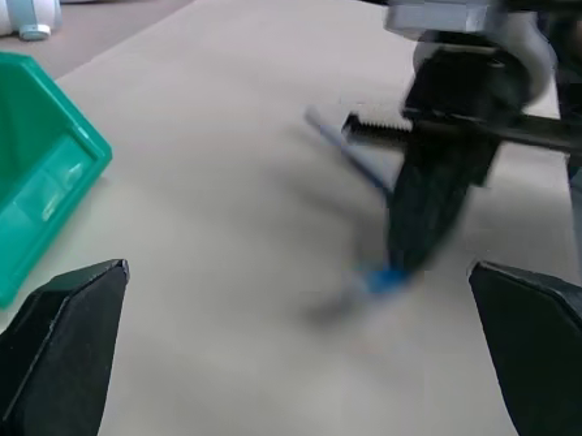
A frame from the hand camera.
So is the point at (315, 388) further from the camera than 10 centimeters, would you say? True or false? True
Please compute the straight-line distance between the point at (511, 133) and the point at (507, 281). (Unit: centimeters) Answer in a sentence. I get 16.4 centimeters.
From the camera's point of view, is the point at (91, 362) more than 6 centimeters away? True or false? True
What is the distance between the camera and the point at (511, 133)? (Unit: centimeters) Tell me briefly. 23.7 centimeters or so.
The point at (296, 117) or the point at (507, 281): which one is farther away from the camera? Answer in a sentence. The point at (296, 117) sits farther back.
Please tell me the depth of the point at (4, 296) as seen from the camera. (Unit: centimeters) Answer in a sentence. That's 19.3 centimeters.
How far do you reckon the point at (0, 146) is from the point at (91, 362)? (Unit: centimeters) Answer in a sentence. It's about 22.9 centimeters.
